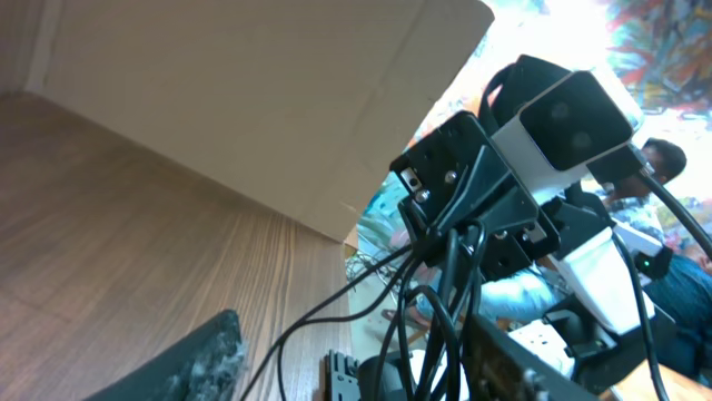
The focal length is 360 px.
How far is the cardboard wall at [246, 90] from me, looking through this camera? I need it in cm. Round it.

80 cm.

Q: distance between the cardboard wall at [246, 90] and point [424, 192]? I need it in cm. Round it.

69 cm.

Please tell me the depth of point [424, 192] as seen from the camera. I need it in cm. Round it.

22 cm.

